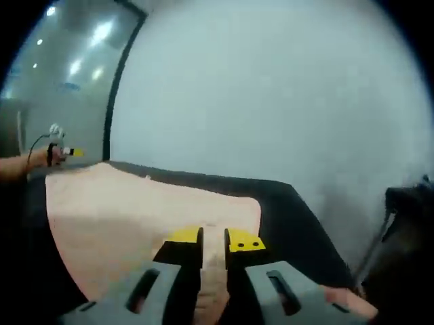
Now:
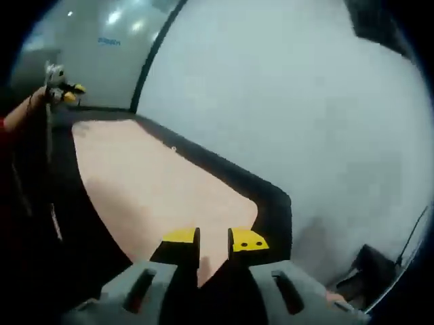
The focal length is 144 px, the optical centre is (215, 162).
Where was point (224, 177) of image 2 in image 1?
[208, 187]
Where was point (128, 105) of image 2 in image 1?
[100, 154]
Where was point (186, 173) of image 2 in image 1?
[161, 192]
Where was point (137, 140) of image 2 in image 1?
[109, 176]
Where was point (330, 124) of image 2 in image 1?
[297, 95]
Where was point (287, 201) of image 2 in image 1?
[290, 191]
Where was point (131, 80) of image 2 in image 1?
[98, 128]
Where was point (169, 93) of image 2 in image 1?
[134, 129]
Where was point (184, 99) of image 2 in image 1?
[149, 130]
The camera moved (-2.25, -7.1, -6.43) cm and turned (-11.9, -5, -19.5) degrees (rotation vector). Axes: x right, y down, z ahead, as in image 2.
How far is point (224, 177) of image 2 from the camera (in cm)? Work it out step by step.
Same point in image 1: (208, 187)
Lens distortion: small
Corrected for the turn = (208, 187) rotated by (11.9, 5, 19.5) degrees = (218, 156)
Shift in y = 156 - 177 = -21 px
Pixels from centre = 156 - 162 = -6 px
Depth = (focal length × move down - pixels from centre × move ahead) / shift = (144 × (-7.1) - (-6) × (-6.43)) / (-21) = (-1022.4 - 38.58) / (-21) = -1060.98 / (-21) = 50.5 cm
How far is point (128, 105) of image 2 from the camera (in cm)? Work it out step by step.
Same point in image 1: (100, 154)
Lens distortion: too large to triangulate
Depth ≈ 97.4 cm
